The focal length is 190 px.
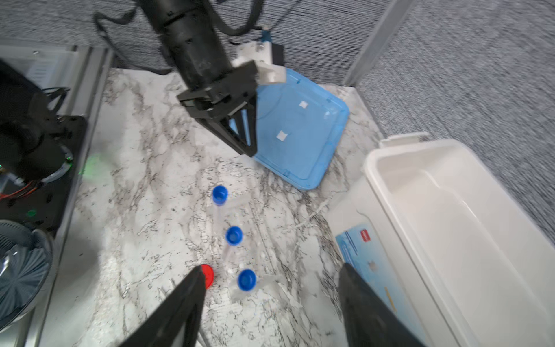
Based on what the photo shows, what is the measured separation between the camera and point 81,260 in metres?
0.266

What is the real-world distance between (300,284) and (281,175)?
185 millimetres

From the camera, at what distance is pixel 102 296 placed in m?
0.253

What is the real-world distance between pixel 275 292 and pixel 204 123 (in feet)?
0.851

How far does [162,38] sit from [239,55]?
85 mm

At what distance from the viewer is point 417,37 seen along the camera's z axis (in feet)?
1.712

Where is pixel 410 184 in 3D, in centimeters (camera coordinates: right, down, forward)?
(27.5, 3.3, 38.0)

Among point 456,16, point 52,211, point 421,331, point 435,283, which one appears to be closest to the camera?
point 435,283

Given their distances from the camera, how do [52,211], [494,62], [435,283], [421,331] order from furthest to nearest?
[494,62]
[52,211]
[421,331]
[435,283]

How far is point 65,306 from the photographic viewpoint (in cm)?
24.0

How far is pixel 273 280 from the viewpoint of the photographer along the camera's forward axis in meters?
0.312

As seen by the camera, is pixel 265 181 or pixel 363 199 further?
pixel 265 181

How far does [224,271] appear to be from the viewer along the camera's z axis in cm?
30.2

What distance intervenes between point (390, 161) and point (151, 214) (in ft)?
1.239

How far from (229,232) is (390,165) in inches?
10.07

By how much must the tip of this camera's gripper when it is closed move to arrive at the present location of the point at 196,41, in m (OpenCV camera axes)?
(-0.069, -0.162, 0.092)

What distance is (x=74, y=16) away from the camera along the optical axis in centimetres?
41.5

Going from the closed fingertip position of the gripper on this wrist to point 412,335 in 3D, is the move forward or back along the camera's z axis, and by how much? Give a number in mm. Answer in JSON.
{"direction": "back", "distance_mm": 37}

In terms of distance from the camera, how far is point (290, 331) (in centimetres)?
28.4

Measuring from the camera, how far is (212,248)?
12.35 inches

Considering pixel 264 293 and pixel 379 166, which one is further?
pixel 264 293

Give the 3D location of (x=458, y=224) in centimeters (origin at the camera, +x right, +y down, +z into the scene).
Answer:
(32.5, 9.4, 33.4)

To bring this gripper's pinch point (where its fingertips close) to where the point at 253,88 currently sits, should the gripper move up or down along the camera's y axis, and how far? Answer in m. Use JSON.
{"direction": "up", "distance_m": 0.131}

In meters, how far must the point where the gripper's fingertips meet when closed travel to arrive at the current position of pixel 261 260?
0.248

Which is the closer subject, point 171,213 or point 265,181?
point 171,213

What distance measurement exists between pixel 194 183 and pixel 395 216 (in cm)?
31.5

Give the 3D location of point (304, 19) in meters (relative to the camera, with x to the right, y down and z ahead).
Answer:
(0.096, -0.375, 0.531)
